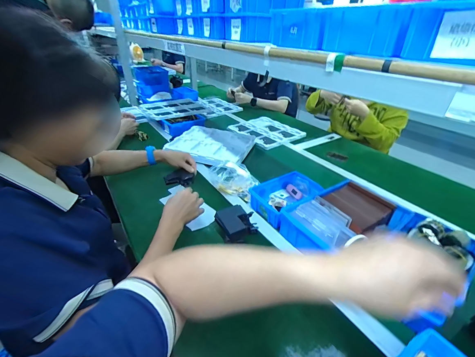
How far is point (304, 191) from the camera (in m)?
0.69
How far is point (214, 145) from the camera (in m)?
1.03
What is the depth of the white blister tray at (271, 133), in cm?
125.3
